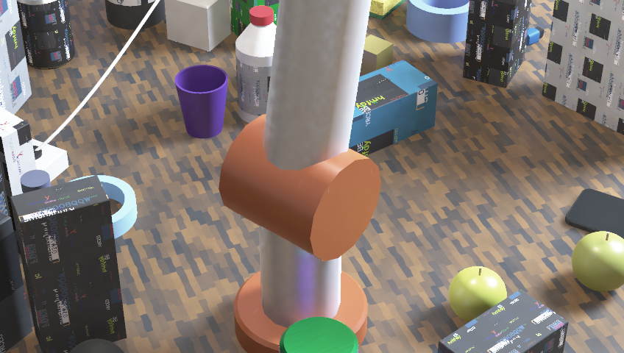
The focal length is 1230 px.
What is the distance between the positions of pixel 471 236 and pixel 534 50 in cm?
43.9

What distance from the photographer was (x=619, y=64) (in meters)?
1.555

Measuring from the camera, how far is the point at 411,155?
1.565m

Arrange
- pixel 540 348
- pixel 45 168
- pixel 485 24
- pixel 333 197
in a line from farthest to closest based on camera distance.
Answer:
pixel 485 24, pixel 45 168, pixel 540 348, pixel 333 197

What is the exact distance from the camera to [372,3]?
6.009 feet

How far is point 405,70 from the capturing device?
159.8cm

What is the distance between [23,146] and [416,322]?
1.533 feet

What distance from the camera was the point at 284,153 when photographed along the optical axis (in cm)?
114.5

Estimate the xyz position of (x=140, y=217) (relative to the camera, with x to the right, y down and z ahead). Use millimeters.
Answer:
(-204, 49, 1465)

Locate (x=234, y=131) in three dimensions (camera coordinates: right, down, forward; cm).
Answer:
(-10.2, -5.9, 160.8)

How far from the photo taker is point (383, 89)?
156.3cm

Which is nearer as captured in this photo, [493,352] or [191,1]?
[493,352]

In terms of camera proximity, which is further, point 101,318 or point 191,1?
point 191,1

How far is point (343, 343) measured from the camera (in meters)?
1.142

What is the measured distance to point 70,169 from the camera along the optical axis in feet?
5.053

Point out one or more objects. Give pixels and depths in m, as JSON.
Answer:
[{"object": "cup", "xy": [202, 99], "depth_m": 1.547}, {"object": "plug", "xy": [534, 35], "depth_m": 1.772}]

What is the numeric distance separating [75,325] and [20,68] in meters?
0.494

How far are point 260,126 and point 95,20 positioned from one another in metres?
0.725
